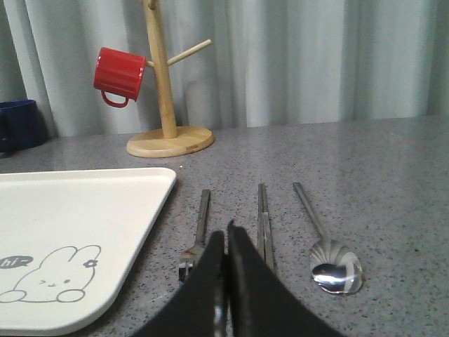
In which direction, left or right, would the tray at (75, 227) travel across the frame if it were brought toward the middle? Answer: right
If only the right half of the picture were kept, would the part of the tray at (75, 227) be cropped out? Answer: yes
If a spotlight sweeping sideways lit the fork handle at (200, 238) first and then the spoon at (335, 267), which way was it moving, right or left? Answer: right
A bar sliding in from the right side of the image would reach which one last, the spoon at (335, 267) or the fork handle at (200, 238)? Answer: the fork handle
